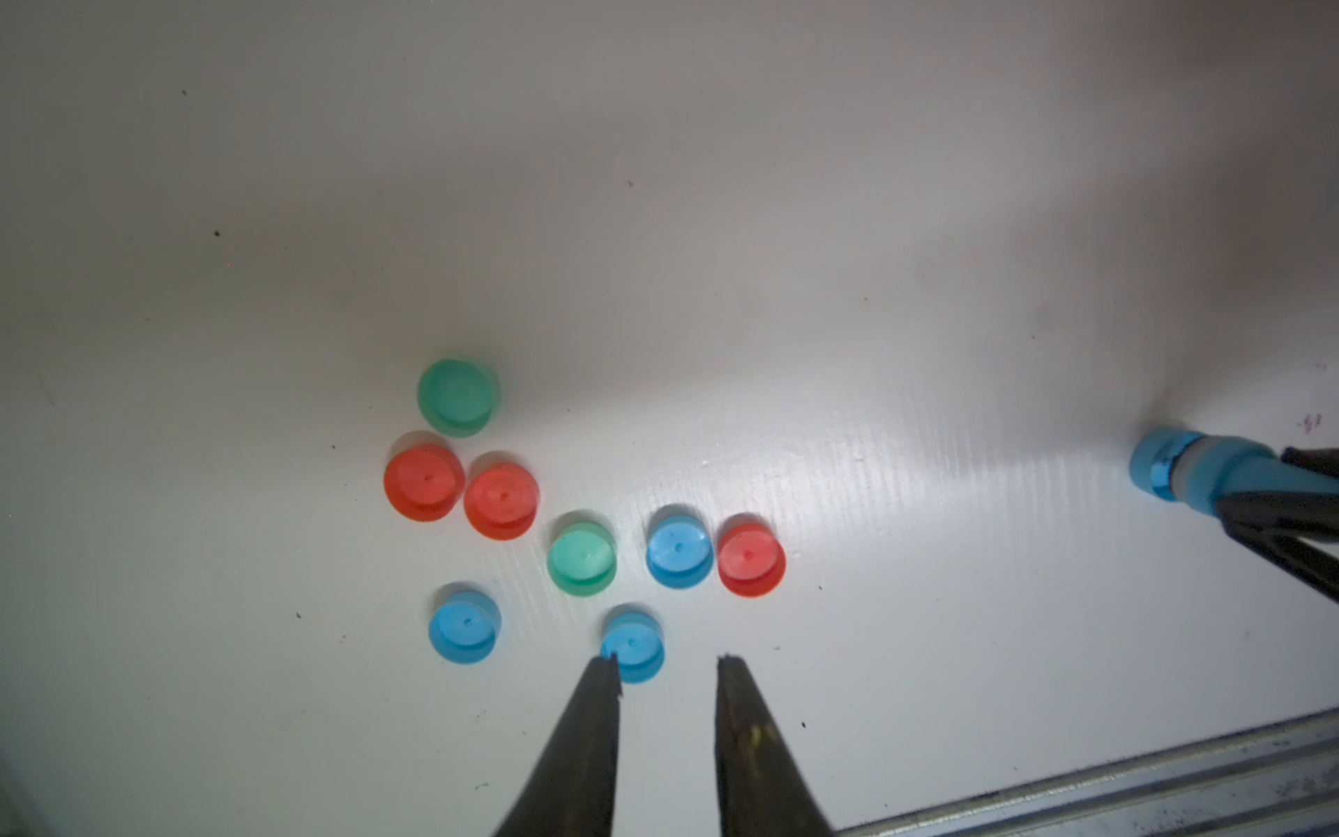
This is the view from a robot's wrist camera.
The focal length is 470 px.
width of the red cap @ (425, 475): 2.9 cm
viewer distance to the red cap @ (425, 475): 17.3 cm
